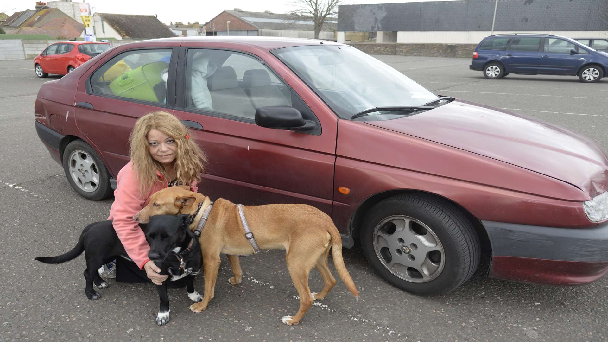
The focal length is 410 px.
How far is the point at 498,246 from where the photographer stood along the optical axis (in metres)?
2.31

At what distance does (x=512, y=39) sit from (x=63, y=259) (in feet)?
54.4

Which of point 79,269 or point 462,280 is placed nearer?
point 462,280

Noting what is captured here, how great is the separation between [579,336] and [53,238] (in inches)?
152

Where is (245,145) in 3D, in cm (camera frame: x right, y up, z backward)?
(-42, 18, -295)

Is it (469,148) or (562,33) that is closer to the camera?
(469,148)

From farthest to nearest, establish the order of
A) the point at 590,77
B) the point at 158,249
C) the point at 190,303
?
the point at 590,77 → the point at 190,303 → the point at 158,249

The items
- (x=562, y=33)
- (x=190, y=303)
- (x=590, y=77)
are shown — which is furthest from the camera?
(x=562, y=33)

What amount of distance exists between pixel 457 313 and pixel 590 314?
0.80 m

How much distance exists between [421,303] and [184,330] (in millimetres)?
1472

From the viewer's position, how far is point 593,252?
7.09 ft

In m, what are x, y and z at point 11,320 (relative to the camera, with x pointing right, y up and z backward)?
(-1.73, -0.89, -2.44)

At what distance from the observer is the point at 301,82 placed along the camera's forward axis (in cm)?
282

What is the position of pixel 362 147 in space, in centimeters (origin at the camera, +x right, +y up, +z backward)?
(36, 15, -257)

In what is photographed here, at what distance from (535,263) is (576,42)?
50.1ft

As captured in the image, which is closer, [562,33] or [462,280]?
[462,280]

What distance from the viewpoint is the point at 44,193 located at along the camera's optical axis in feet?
14.6

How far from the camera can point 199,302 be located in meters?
2.60

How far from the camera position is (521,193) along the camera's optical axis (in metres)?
2.20

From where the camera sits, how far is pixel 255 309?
2590 mm

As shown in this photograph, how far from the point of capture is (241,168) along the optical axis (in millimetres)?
3023

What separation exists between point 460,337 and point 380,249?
71 centimetres

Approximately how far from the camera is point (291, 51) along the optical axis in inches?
124
